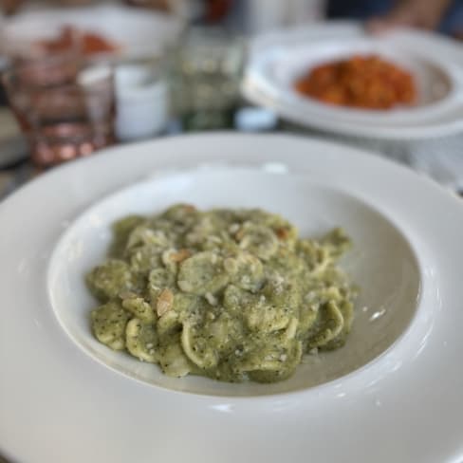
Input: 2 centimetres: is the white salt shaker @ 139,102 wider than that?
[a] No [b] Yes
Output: b
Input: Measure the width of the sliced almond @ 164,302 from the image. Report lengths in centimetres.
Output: 0.9 centimetres
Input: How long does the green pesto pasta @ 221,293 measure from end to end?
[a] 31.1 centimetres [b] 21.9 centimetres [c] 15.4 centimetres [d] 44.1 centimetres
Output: c
